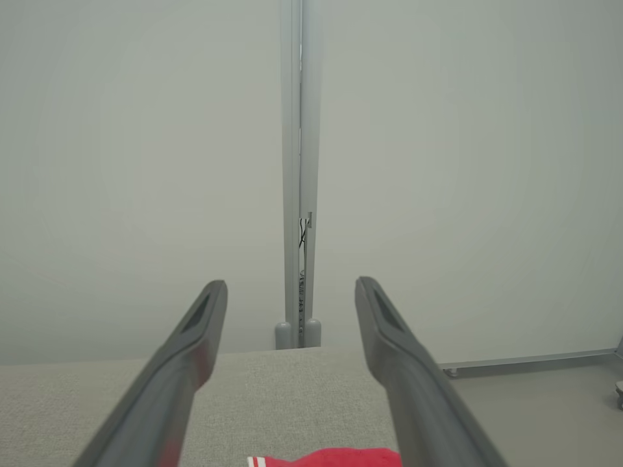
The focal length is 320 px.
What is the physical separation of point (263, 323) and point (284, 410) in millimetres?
365

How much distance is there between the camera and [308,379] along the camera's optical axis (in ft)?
1.27

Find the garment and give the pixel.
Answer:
[339,458]

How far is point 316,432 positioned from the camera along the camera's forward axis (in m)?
0.32

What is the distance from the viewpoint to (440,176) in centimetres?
65.1

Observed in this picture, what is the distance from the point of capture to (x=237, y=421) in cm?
32.2

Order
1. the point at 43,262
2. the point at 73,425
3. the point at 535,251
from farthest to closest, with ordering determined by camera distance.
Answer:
1. the point at 535,251
2. the point at 43,262
3. the point at 73,425

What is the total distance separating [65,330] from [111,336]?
9.7 centimetres

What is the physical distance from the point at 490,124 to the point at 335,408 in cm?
57.8

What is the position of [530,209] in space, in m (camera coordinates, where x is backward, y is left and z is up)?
(-0.700, -0.459, 0.050)

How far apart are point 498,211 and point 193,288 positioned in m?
0.66

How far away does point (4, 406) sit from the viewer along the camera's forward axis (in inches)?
12.29

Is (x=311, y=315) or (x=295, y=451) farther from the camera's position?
(x=311, y=315)

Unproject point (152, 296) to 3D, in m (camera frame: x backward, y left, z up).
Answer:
(-0.643, 0.333, -0.132)

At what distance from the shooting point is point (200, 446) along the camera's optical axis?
0.29m

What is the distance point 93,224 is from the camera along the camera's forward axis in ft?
1.84

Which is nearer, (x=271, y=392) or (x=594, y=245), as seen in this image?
(x=271, y=392)

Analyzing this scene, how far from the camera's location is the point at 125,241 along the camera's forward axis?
586mm
